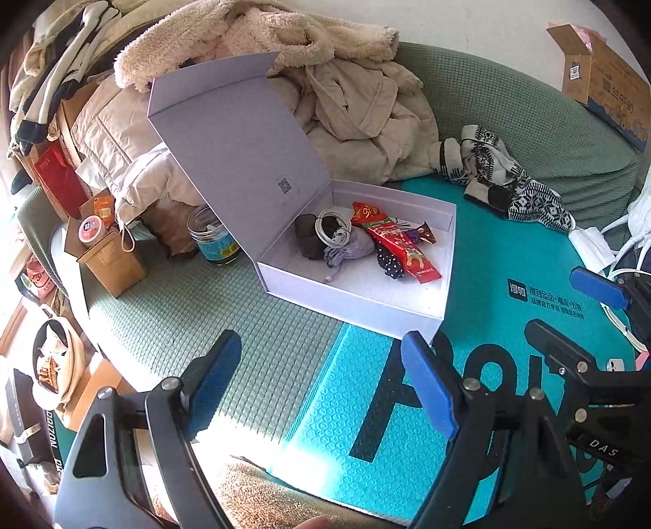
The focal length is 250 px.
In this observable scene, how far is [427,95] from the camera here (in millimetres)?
545

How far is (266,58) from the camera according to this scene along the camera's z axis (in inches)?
12.66

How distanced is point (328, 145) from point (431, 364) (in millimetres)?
500

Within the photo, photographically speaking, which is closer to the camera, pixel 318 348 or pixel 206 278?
pixel 318 348

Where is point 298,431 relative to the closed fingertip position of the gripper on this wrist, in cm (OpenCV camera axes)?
(-2.7, 16.3, 11.6)

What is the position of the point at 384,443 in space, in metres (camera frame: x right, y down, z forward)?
(0.072, 0.206, 0.227)

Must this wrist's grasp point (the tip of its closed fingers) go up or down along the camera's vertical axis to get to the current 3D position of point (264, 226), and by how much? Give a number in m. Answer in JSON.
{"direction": "up", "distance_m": 0.091}

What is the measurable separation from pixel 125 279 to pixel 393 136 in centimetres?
66.6

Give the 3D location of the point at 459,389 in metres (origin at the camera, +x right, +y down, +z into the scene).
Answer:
(0.048, 0.043, 0.069)

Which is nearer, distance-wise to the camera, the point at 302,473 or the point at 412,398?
the point at 302,473

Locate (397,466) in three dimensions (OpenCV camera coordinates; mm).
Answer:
(85, 230, 204)

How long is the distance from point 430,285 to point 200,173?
1.221ft

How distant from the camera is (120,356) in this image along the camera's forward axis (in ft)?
1.014

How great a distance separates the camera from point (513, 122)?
451mm

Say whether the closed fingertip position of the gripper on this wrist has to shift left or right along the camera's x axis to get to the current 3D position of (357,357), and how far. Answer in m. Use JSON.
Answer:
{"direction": "right", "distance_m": 0.046}

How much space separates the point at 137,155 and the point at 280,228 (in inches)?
12.38

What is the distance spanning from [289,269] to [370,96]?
482 millimetres

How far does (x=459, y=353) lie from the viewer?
0.971 feet

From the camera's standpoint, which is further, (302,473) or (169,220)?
(169,220)

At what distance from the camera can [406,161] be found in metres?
0.569

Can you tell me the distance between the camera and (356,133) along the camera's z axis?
474mm

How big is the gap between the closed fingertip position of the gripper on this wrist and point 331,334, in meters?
0.217

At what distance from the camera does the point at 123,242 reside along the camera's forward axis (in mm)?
311

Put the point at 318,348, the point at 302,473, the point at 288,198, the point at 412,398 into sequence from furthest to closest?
the point at 288,198 > the point at 318,348 > the point at 412,398 > the point at 302,473

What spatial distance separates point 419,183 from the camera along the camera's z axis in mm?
582

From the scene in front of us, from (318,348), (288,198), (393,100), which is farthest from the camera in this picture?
(393,100)

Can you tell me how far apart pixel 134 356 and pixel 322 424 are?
32.0 cm
